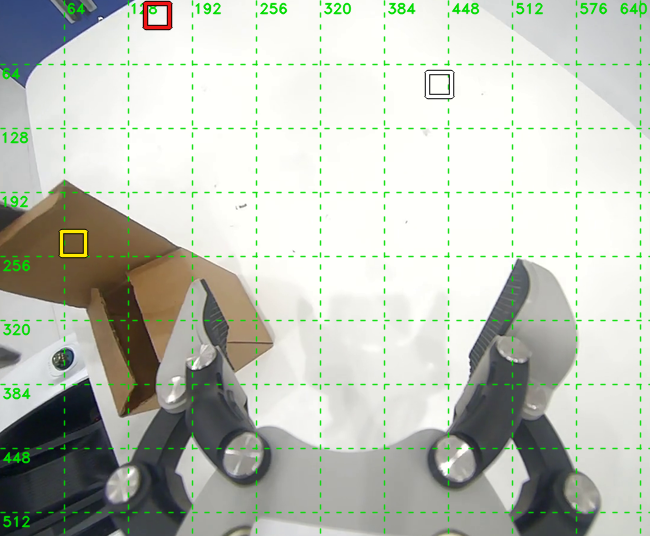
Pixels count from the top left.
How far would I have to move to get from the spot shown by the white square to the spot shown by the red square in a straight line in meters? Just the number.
0.454
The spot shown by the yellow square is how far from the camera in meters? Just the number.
0.142
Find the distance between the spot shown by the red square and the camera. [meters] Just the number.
0.427
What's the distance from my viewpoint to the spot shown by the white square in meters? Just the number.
0.304
